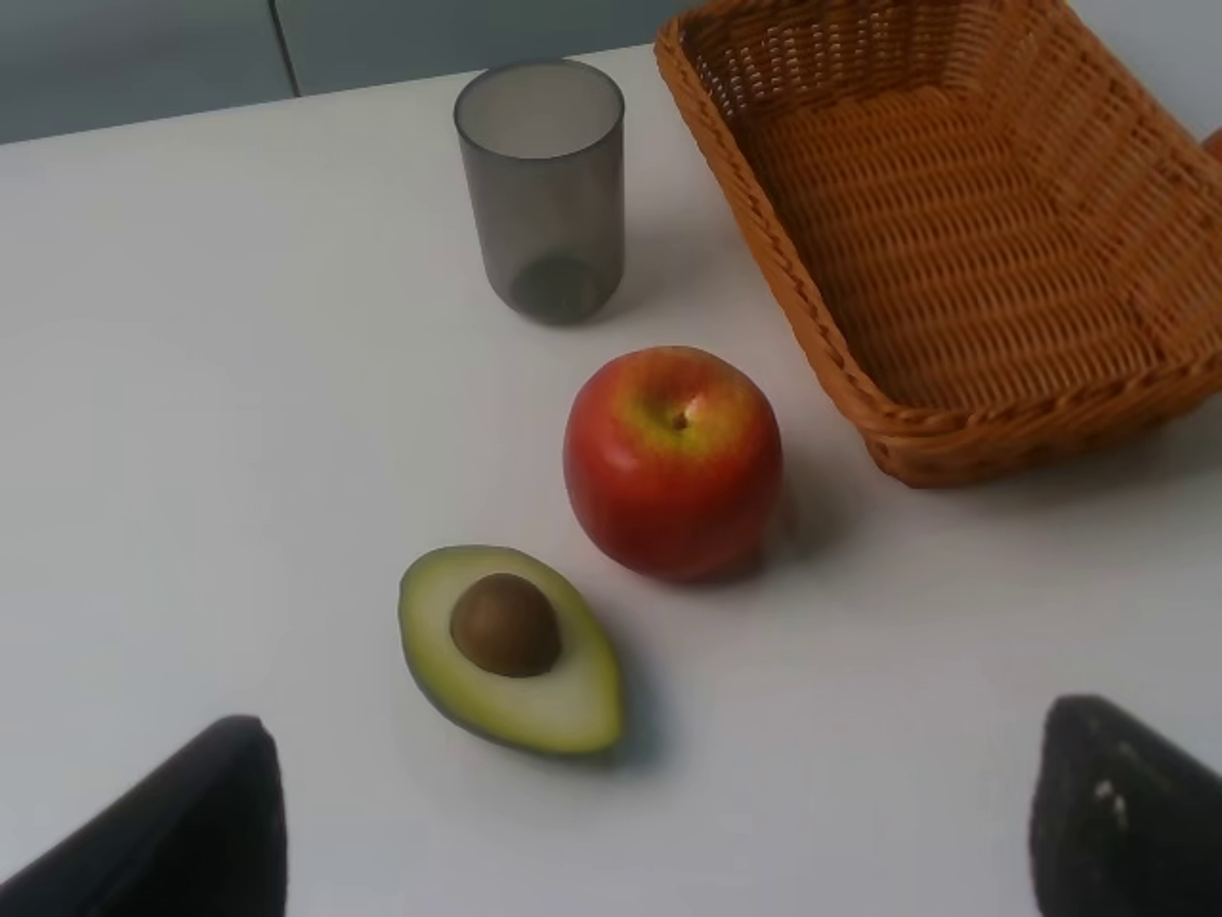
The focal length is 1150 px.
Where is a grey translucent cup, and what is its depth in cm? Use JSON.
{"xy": [541, 184], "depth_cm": 44.1}
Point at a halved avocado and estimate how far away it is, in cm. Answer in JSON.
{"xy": [510, 646], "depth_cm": 36.0}
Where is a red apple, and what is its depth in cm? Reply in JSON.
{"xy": [673, 461], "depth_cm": 37.6}
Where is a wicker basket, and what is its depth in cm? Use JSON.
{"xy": [955, 213], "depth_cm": 53.2}
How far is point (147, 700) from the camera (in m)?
0.399
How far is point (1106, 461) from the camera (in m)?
0.458
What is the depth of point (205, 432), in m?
0.473
